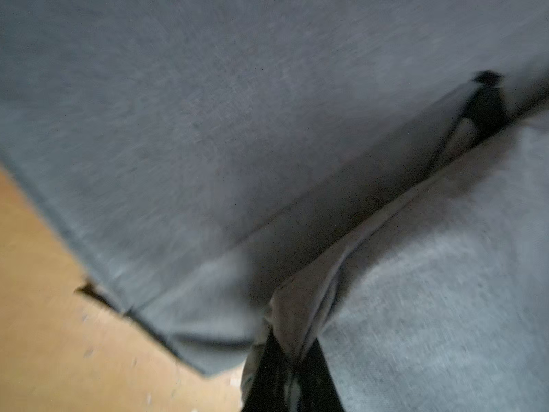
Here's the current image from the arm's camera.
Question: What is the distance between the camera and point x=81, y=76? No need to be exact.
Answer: 11 centimeters

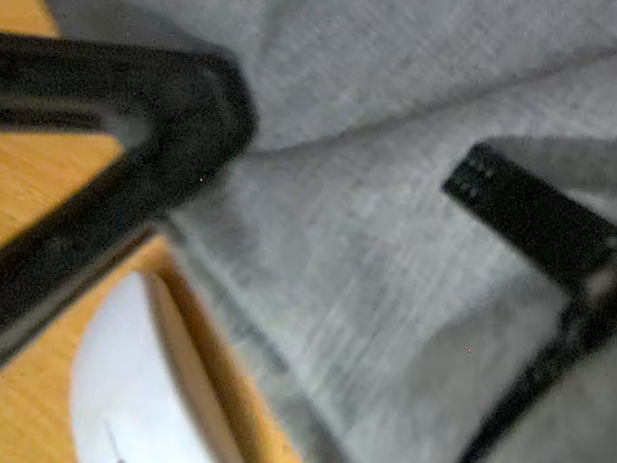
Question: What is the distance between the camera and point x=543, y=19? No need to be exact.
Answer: 8 centimeters

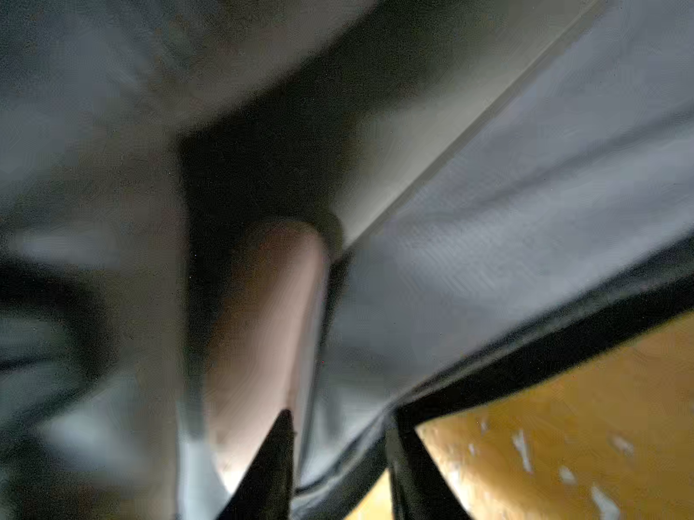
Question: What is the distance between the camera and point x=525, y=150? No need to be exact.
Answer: 9 centimeters

